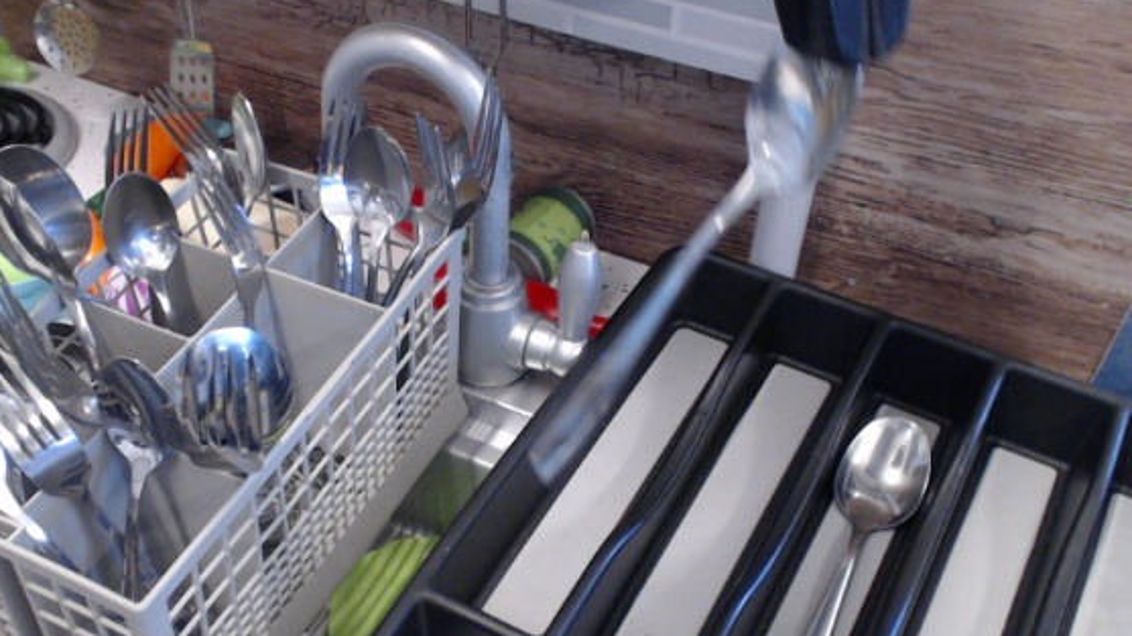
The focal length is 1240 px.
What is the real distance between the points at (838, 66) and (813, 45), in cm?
1.2
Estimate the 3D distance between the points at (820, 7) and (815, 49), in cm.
2.0
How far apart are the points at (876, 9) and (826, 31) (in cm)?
2.1
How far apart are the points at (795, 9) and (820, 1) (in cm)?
2.2
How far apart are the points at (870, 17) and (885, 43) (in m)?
0.009
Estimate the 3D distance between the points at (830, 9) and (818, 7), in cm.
0.3
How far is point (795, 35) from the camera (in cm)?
36.0
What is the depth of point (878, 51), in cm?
35.3
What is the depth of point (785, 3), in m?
0.35
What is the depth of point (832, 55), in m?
0.34
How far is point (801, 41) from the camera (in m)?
0.36
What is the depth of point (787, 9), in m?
0.36
